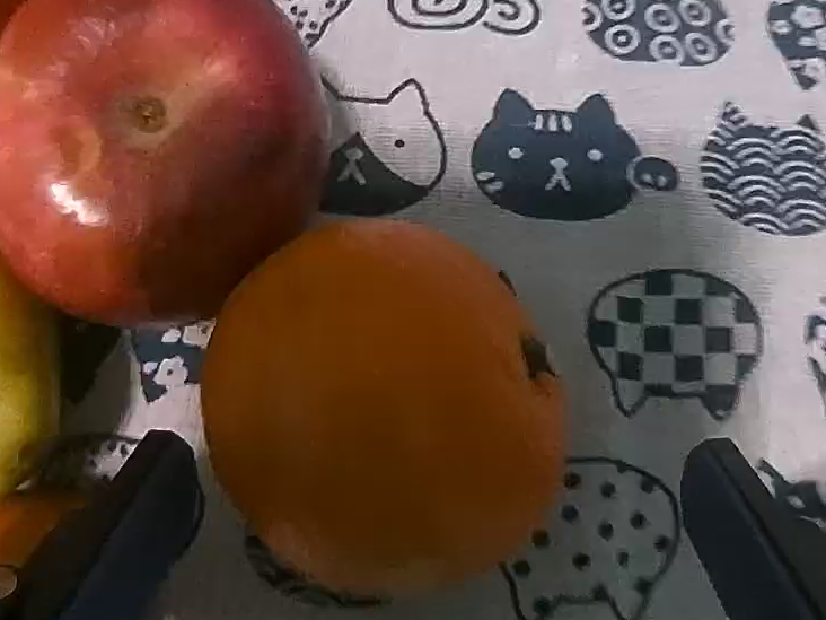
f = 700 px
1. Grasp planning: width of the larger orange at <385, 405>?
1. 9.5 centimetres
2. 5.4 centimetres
2
